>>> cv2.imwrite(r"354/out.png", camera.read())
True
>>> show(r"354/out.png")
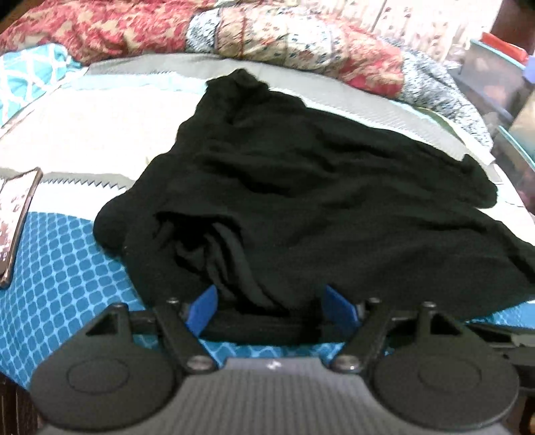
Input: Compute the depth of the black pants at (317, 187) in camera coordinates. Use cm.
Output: 25.7
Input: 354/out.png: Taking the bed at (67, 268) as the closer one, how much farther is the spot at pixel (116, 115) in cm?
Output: 13.8
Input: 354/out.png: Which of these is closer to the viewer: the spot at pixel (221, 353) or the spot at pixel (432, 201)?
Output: spot at pixel (221, 353)
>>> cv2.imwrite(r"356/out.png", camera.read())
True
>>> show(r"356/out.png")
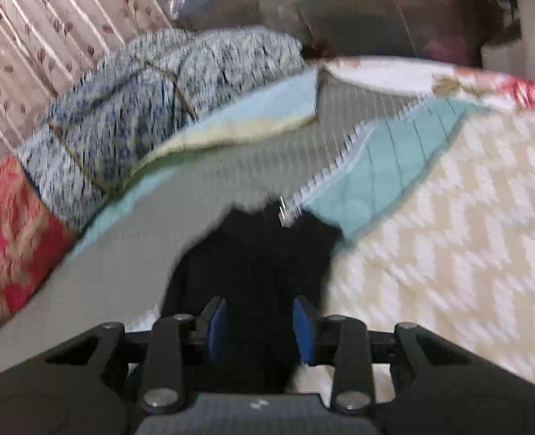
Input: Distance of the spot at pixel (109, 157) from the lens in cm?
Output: 50.5
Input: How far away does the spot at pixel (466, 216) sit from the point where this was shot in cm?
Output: 21.4
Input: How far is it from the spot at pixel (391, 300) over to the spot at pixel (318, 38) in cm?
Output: 58.4
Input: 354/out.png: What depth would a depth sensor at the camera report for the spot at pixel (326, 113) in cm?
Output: 34.1
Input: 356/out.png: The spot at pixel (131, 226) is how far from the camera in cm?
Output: 44.4
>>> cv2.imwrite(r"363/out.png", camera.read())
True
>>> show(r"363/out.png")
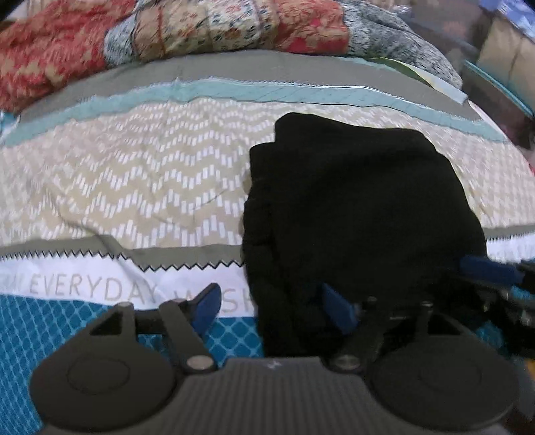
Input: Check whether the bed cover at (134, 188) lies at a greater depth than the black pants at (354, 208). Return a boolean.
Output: true
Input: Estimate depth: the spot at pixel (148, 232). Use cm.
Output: 18.9
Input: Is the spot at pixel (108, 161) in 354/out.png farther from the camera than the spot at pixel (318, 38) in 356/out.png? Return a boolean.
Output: false
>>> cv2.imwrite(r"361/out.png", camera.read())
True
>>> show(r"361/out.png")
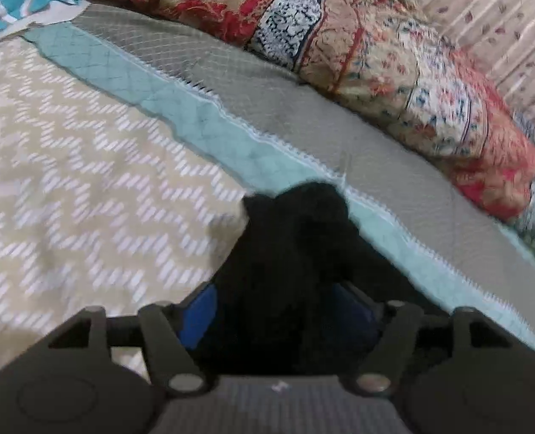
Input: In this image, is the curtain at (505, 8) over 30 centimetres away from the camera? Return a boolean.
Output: true
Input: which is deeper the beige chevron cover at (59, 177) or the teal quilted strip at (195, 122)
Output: teal quilted strip
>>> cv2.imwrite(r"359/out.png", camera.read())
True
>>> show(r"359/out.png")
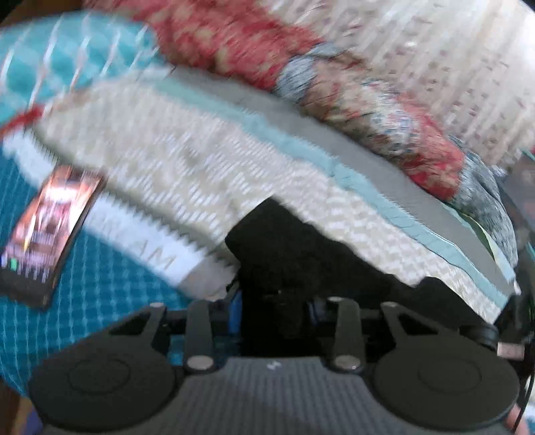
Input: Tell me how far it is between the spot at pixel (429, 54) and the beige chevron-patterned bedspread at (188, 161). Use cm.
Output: 130.4
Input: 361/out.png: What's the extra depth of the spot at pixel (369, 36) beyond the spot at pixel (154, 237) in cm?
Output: 21.8
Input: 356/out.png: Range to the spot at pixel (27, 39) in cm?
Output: 75.6
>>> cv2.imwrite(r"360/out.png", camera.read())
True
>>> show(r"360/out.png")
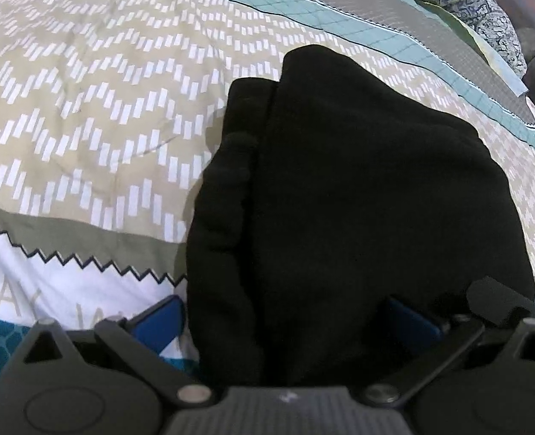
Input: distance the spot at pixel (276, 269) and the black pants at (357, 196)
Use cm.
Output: 4.6
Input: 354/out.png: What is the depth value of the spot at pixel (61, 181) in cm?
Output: 19.2
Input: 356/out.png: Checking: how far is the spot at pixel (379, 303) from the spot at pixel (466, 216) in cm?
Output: 9.4
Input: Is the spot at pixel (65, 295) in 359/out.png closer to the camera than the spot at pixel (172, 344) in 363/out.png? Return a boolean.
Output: false
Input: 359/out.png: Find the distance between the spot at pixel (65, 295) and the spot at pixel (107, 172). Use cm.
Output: 14.9
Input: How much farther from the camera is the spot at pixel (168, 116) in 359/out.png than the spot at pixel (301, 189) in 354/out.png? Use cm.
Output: 10.9
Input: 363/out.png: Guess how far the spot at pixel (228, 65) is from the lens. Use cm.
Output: 43.7
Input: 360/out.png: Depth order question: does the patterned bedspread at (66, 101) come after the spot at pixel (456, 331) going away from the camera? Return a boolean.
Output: true
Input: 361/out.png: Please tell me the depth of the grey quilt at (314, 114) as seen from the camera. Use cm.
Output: 42.1
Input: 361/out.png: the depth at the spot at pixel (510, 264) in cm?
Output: 48.9
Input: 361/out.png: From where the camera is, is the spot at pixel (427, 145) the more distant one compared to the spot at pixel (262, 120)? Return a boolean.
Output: true
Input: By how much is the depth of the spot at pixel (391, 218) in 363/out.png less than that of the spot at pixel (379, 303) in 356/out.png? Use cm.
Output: 4.8
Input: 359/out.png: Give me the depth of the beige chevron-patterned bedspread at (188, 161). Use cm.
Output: 29.0
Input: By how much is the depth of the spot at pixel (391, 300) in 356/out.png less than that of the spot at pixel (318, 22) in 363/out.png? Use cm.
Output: 27.9
